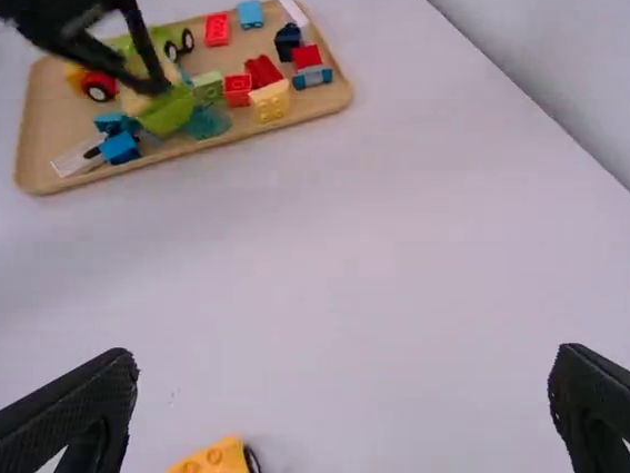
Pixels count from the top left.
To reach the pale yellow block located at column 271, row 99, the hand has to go left.
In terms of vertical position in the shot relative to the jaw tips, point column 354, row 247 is further up.
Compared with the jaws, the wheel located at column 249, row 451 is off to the left.
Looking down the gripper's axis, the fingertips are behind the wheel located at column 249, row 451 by 4.7 in.
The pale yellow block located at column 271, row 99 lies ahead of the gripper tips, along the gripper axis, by 16.2 in.
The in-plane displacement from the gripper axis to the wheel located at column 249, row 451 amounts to 2.5 in to the left and 7.8 in down.
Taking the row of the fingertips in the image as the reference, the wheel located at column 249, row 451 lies below it.
